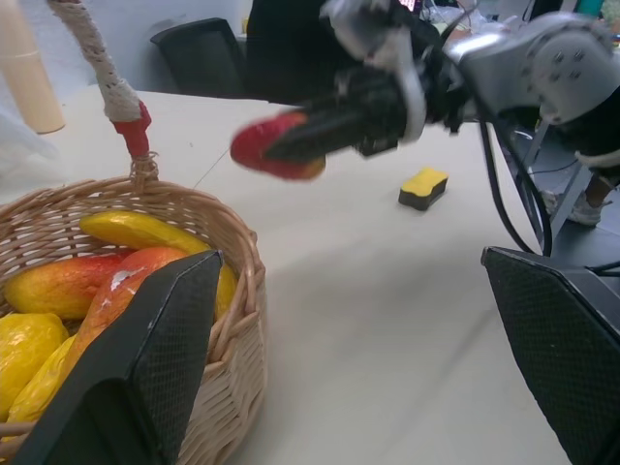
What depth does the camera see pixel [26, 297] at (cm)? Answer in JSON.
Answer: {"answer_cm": 25.9}
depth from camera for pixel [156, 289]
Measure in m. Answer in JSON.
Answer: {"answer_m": 0.072}
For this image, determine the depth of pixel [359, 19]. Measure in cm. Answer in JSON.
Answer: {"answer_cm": 25.0}
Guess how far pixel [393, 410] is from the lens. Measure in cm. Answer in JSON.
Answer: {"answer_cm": 24.9}
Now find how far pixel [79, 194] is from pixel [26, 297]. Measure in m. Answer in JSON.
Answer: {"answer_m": 0.081}
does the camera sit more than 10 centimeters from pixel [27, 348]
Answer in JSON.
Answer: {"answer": true}
